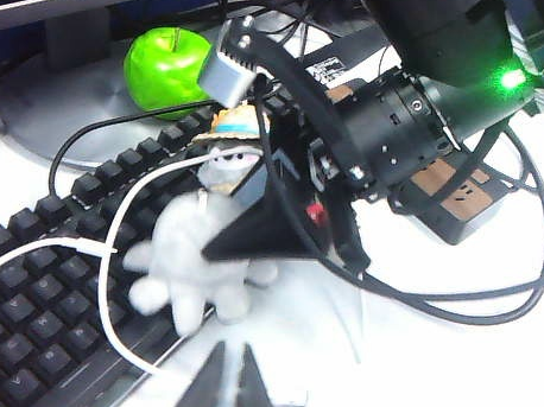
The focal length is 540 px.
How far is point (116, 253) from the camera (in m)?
0.346
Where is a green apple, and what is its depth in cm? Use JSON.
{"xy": [166, 63], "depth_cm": 45.7}
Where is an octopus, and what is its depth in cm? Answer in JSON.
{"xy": [187, 264], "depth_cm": 31.7}
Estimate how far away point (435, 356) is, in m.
0.371
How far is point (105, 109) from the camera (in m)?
0.497
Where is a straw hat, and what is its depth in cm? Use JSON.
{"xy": [234, 133], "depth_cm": 36.9}
